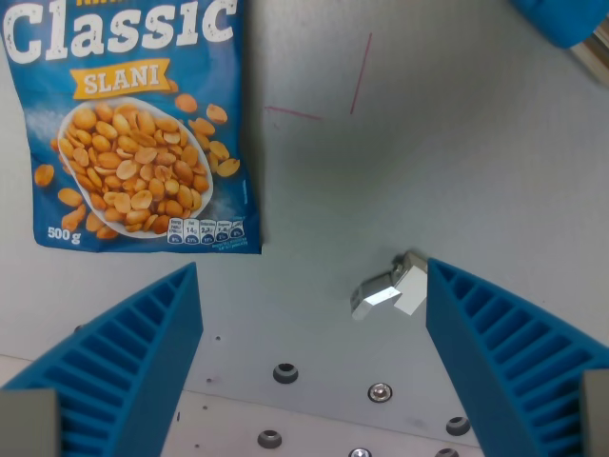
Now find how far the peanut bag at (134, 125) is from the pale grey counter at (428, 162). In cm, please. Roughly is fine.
Approx. 15 centimeters
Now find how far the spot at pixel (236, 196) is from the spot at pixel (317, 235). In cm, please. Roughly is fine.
Approx. 5 centimeters
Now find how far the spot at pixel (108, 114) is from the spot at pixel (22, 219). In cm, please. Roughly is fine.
Approx. 9 centimeters
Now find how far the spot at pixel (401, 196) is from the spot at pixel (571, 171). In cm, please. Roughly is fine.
Approx. 9 centimeters
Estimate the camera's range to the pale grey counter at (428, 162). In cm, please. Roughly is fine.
Approx. 30 centimeters
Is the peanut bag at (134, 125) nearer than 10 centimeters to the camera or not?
Nope
